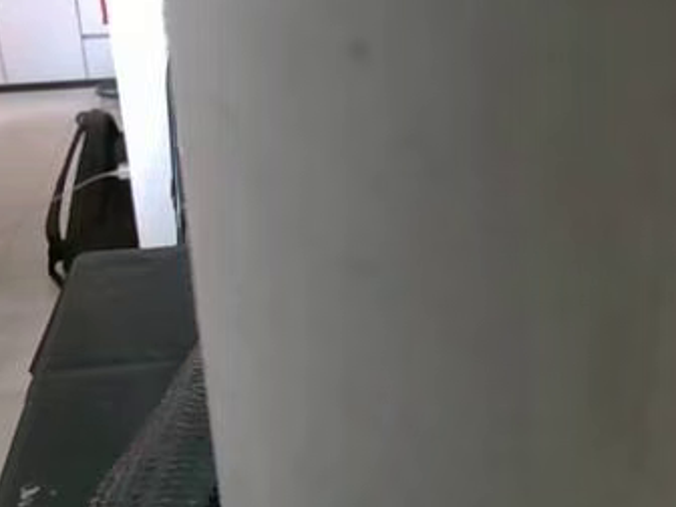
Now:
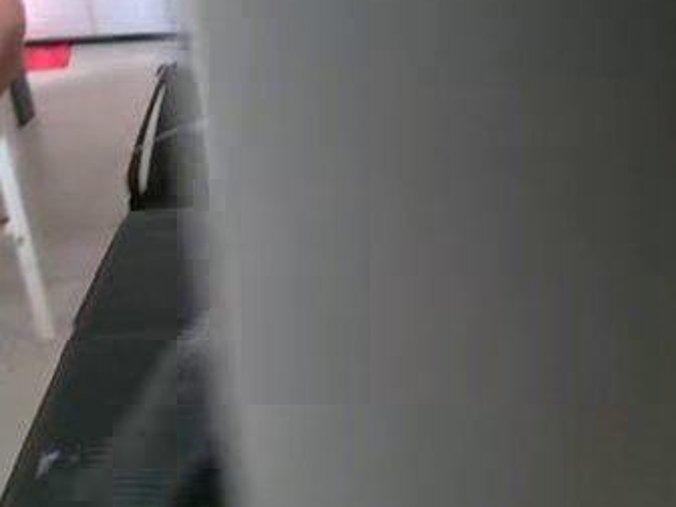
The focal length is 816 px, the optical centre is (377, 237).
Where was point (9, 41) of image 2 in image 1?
out of view
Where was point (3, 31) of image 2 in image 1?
out of view
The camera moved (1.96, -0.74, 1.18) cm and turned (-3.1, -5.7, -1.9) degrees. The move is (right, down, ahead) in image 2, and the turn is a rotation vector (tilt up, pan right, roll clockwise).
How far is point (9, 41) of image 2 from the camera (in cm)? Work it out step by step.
Same point in image 1: out of view, so can't triangulate
Estimated depth ≈ 109.4 cm
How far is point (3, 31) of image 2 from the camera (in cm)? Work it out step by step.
Same point in image 1: out of view, so can't triangulate
Estimated depth ≈ 108.2 cm
